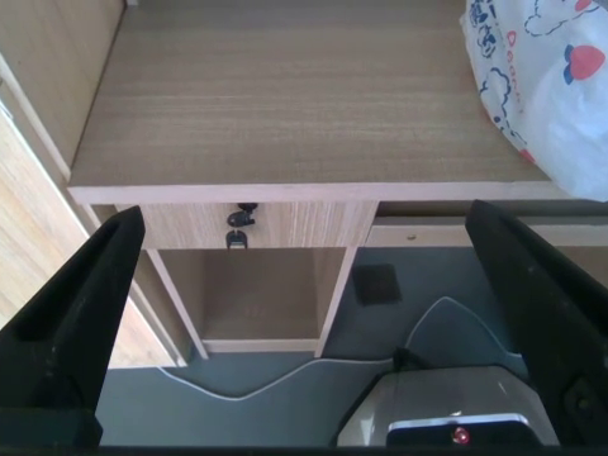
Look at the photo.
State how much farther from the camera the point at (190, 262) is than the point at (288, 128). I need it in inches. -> 14.4 inches, approximately.
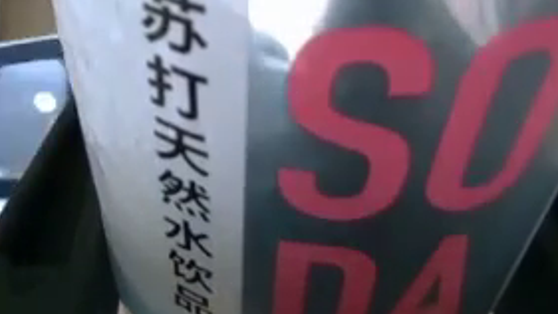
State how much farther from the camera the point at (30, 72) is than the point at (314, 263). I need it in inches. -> 12.0 inches, approximately.
